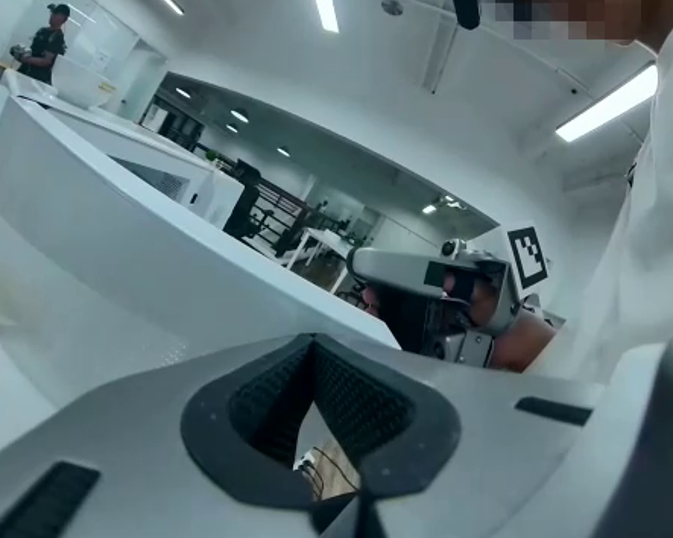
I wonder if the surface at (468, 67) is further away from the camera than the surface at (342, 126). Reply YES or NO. NO.
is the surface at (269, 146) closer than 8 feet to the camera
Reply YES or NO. NO.
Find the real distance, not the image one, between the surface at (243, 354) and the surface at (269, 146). About 16.7 feet.
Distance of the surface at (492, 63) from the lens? About 5.8 feet.
